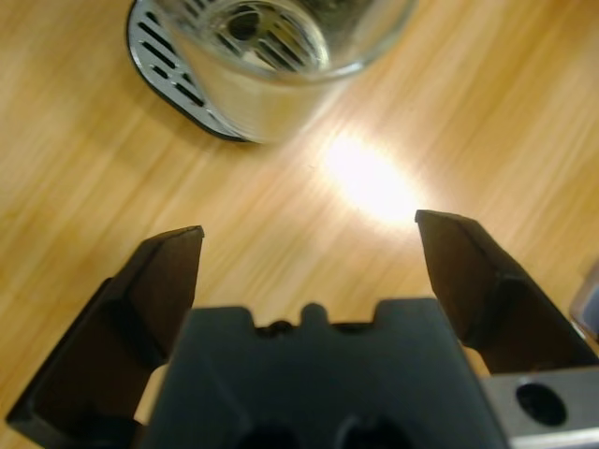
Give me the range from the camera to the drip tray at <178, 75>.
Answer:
approx. 13.0 cm
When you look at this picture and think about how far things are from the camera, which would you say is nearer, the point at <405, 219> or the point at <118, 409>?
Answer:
the point at <118, 409>
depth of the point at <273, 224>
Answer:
approx. 17.5 cm
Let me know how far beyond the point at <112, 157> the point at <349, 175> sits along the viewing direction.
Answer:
approx. 3.2 cm
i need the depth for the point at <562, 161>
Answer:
approx. 22.1 cm
